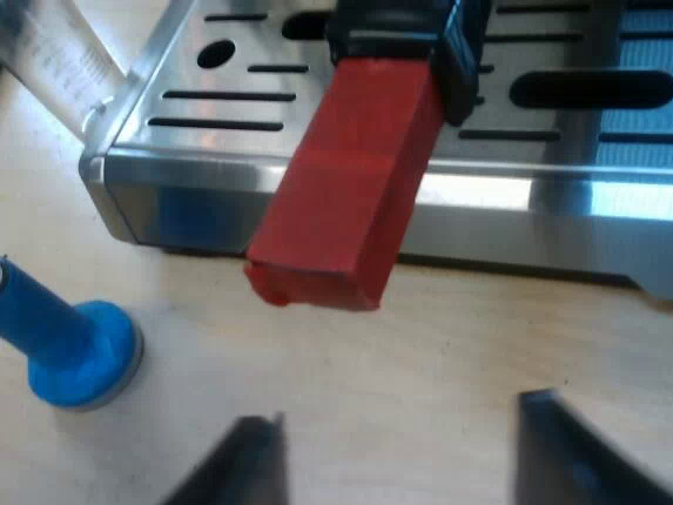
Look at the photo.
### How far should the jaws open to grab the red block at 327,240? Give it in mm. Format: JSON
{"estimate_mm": 24}

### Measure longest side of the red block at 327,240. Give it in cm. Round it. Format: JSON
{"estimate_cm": 5}

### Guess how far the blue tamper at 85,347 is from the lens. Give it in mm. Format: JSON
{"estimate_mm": 304}

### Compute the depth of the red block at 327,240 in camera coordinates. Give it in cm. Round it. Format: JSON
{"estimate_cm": 12}

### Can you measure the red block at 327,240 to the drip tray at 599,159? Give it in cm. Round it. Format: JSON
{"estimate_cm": 15}

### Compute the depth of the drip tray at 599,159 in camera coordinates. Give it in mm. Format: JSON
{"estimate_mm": 236}

